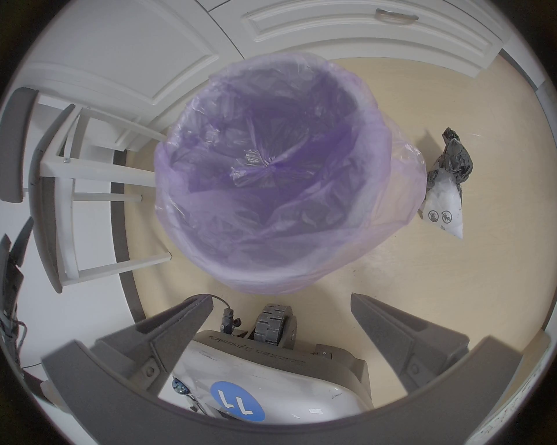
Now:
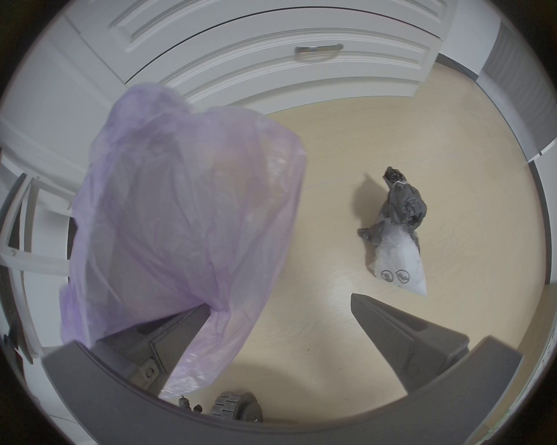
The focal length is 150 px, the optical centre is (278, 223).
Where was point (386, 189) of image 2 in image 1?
[443, 146]
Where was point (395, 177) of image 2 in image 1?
[452, 136]
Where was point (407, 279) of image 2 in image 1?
[450, 219]
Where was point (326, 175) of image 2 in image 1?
[393, 122]
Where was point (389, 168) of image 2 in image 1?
[448, 128]
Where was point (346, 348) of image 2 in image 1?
[385, 277]
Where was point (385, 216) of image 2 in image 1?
[440, 166]
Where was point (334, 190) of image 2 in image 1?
[399, 136]
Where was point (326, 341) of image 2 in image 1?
[371, 266]
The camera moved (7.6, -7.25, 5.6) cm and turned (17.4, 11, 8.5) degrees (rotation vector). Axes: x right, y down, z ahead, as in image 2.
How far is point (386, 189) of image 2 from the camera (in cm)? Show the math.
In image 1: (443, 146)
Lens distortion: too large to triangulate
Depth by eye ≈ 28.5 cm
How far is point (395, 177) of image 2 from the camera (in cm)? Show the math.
In image 1: (452, 136)
Lens distortion: too large to triangulate
Depth by eye ≈ 21.2 cm
